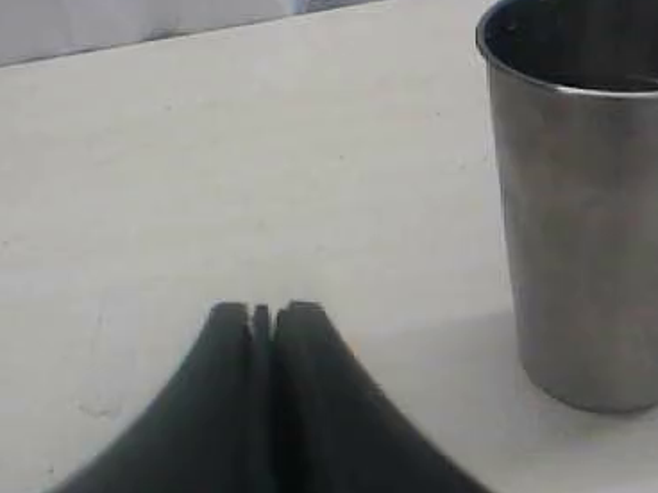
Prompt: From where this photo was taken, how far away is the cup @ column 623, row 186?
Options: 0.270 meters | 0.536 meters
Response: 0.270 meters

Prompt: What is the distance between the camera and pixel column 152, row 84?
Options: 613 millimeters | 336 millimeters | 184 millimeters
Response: 613 millimeters

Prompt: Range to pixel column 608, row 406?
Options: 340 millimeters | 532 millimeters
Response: 340 millimeters

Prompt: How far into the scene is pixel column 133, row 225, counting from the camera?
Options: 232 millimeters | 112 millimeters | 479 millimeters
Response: 479 millimeters

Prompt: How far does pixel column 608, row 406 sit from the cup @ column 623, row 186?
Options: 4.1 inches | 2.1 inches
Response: 4.1 inches

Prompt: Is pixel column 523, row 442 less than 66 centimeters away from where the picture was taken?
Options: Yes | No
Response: Yes

